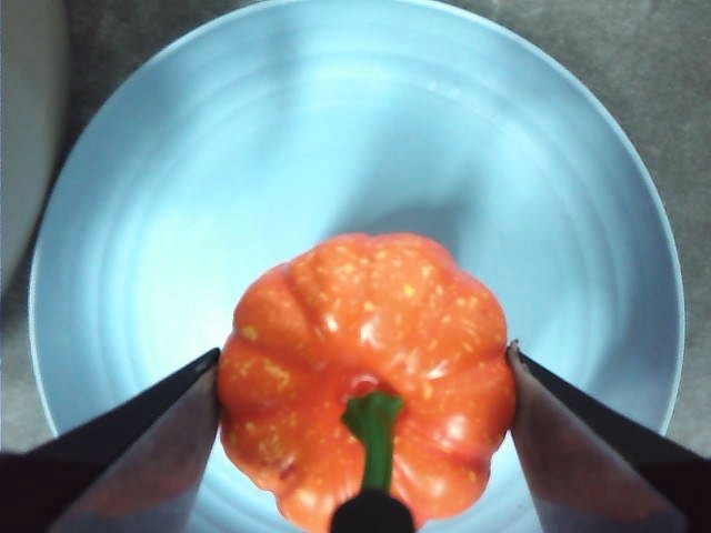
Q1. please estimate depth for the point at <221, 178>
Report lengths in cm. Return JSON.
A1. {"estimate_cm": 18.0}

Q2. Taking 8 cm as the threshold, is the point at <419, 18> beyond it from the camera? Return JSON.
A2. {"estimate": true}

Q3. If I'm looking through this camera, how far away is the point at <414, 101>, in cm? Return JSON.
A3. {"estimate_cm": 16.8}

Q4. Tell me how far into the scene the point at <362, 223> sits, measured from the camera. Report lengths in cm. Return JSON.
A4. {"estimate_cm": 17.8}

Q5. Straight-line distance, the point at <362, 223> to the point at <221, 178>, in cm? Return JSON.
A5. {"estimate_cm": 5.3}

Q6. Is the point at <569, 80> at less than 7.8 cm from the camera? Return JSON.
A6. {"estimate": false}

